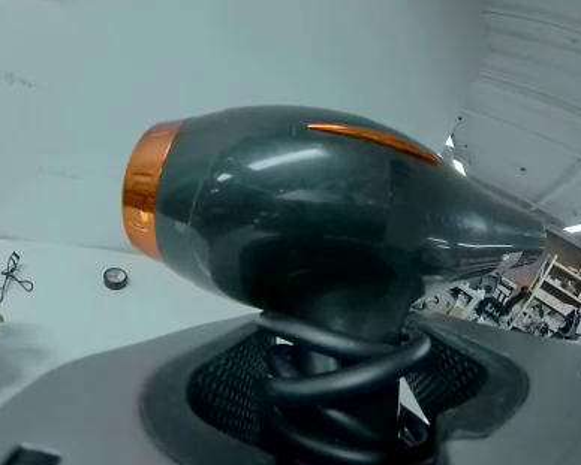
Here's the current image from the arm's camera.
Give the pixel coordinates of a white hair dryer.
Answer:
not visible
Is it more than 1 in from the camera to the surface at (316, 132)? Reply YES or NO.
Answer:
YES
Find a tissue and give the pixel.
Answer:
not visible
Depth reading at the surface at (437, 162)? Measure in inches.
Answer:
about 2.8 in
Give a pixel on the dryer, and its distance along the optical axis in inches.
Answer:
(304, 210), 2.6 in
